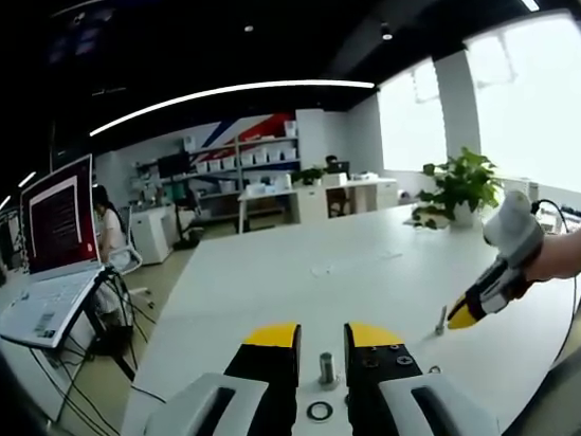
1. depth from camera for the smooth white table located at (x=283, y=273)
63.6 centimetres.
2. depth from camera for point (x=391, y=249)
68.7 centimetres.
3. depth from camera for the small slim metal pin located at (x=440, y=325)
28.2 centimetres.
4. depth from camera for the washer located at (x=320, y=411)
20.7 centimetres.
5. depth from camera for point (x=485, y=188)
66.3 centimetres.
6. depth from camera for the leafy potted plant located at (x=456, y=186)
70.5 centimetres.
